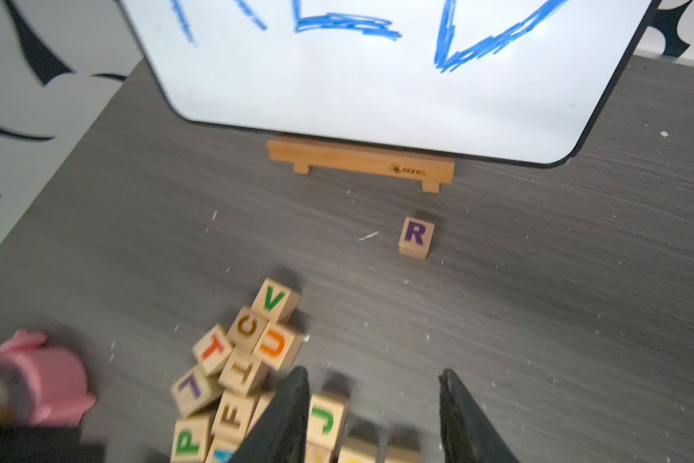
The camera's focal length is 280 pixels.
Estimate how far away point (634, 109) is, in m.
0.337
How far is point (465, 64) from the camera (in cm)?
22.8
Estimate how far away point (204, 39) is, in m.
0.264
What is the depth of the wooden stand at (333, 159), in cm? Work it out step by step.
Real span ≈ 19.5 cm
Opposite edges: (267, 150), (452, 176)
Span in pixels = √((452 − 267)² + (176 − 150)²) = 187 px
Distance = focal length × real span / span in pixels = 280 × 19.5 / 187 = 29.2 cm
